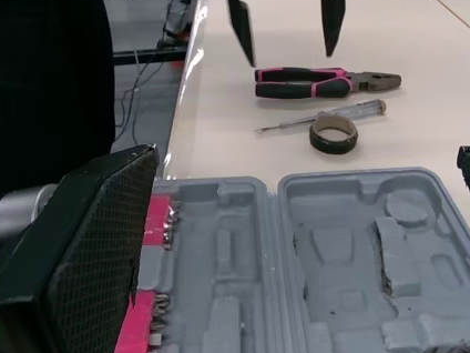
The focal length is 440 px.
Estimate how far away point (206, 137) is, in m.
0.40
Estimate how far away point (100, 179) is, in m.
0.07
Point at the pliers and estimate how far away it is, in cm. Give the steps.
Position in the image: (288, 83)
Endpoints: (256, 83), (400, 83)
Apparent size = 400 − 256 = 144 px
True size ≈ 14.8 cm
Depth = focal length × true size ÷ apparent size = 440 × 14.8 ÷ 144 = 45.2 cm
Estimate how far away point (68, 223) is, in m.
0.06
